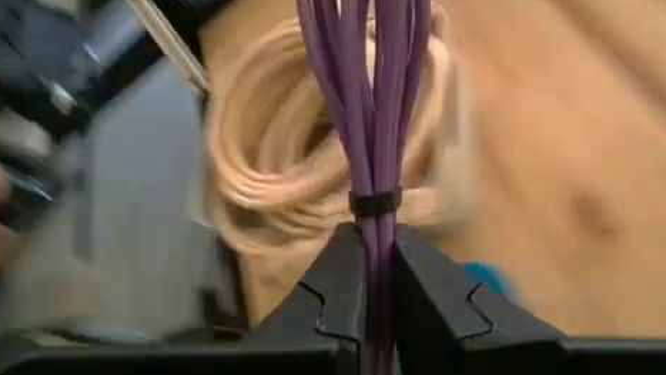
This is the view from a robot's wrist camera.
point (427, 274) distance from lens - 8 cm
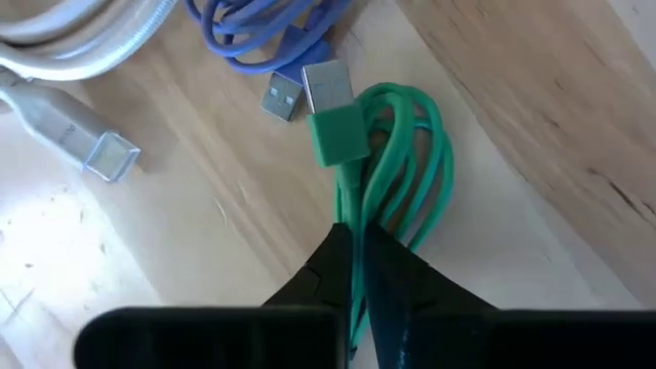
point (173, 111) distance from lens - 9 cm
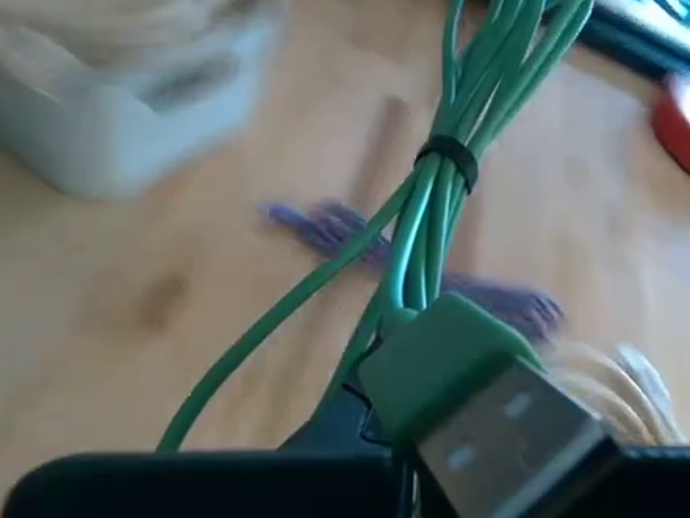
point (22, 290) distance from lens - 23 cm
